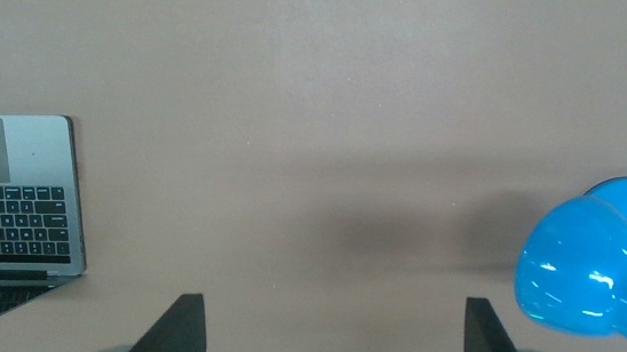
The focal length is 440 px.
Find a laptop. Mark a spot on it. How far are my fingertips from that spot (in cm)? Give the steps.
Where the fingertips would meet: at (339, 306), depth ≈ 16.4 cm
Laptop: at (41, 241), depth ≈ 57.4 cm
Forward = object depth - fingertip depth = 57.4 - 16.4 = 41.0 cm
Right of the fingertips ≈ -41.8 cm
Down from the fingertips ≈ 6.6 cm
Straight-line distance = √(forward² + right² + down²) = √(41.0² + (-41.8)² + 6.6²) = 58.9 cm
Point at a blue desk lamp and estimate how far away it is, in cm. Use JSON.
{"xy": [596, 258], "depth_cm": 31.9}
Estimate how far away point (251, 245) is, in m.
0.574
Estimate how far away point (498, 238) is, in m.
0.562
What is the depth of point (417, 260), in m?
0.569
